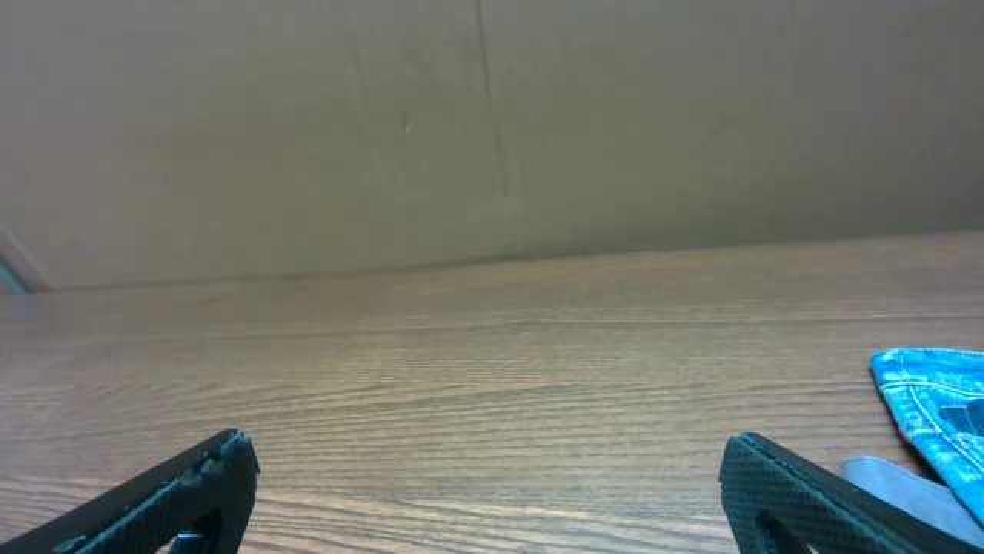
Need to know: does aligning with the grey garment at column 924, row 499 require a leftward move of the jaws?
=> no
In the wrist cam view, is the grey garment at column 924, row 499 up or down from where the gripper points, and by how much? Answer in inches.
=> Should be 4.9 inches down.
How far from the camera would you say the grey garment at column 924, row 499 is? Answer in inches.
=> About 9.3 inches from the camera.
